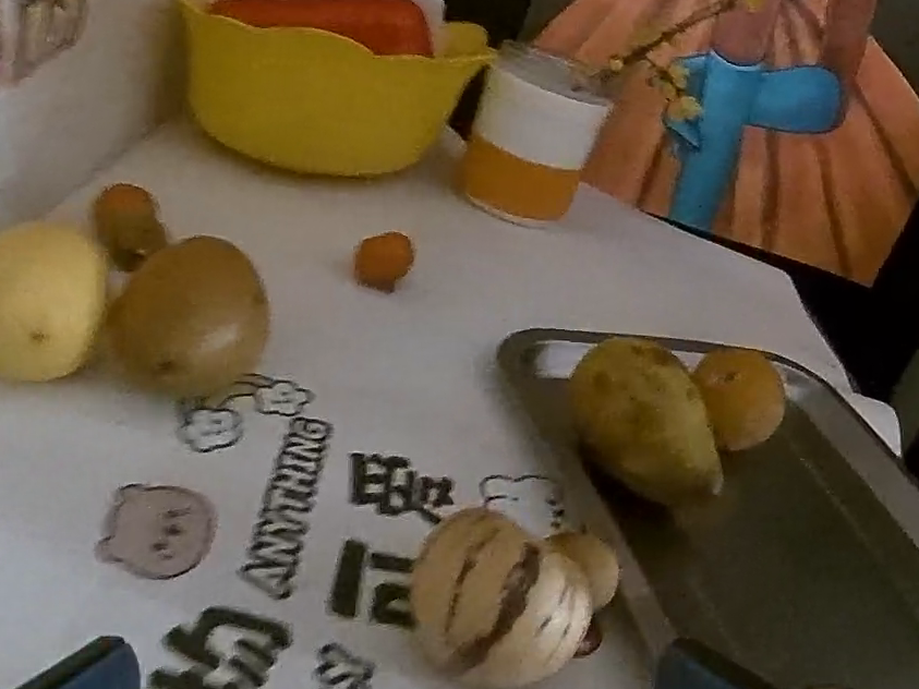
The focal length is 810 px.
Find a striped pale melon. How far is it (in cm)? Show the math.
Position in the image: (502, 605)
Opposite edges: (418, 557), (570, 657)
Span in the image = sqrt((570 - 418)^2 + (657 - 557)^2) = 182 px
True span ≈ 4.8 cm
Distance from the camera = focal length * true span / span in the image = 810 * 4.8 / 182 = 21.4 cm
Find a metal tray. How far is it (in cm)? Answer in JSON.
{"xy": [823, 570], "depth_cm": 29.6}
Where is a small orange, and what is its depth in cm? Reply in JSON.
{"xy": [738, 384], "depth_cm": 32.6}
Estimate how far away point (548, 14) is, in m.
0.757
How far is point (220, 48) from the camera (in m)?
0.406
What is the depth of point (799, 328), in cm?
51.3
